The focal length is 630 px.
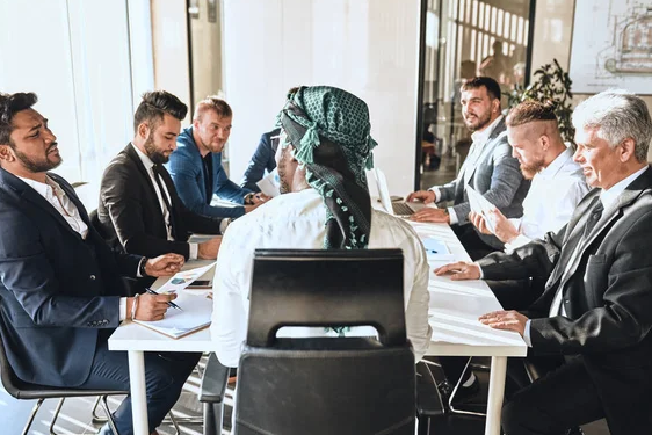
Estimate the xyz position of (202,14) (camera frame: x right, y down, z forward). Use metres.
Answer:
(-1.25, -2.06, 6.36)

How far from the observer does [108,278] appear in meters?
2.61

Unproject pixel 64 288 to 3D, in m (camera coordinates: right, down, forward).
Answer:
(-0.95, 0.26, 2.28)

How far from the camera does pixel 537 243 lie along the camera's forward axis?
281 cm

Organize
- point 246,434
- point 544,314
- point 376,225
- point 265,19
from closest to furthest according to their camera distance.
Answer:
point 246,434 → point 376,225 → point 544,314 → point 265,19

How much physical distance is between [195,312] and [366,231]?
2.78 ft

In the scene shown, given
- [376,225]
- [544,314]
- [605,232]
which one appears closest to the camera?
[376,225]

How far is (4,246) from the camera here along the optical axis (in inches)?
82.2

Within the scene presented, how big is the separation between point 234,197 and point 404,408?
309 centimetres

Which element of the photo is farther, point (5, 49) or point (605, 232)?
point (5, 49)

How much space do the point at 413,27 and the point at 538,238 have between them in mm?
3402

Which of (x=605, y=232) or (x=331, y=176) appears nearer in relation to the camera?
(x=331, y=176)

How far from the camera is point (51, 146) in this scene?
236cm

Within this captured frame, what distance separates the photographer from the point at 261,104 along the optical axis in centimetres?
591

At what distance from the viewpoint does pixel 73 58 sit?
4907mm

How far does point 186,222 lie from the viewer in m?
3.32

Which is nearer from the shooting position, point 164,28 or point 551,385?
point 551,385

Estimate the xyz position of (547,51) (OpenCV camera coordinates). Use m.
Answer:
(2.19, -1.65, 6.27)

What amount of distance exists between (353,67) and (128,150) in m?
3.37

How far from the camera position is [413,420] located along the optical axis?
1.39 m

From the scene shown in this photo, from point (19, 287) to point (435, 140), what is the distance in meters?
4.87

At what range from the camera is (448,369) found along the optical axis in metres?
3.22

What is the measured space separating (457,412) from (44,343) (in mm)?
1859
